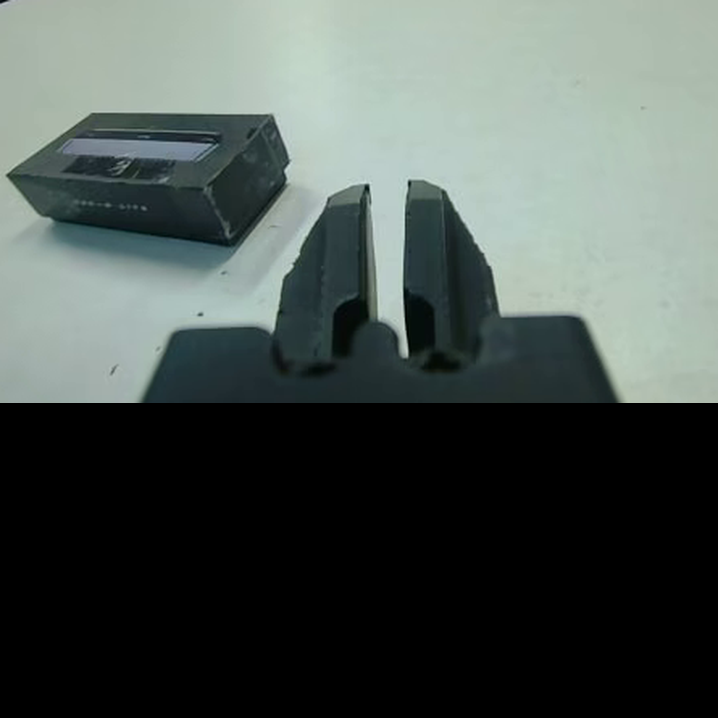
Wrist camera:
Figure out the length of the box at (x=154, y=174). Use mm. 128 millimeters
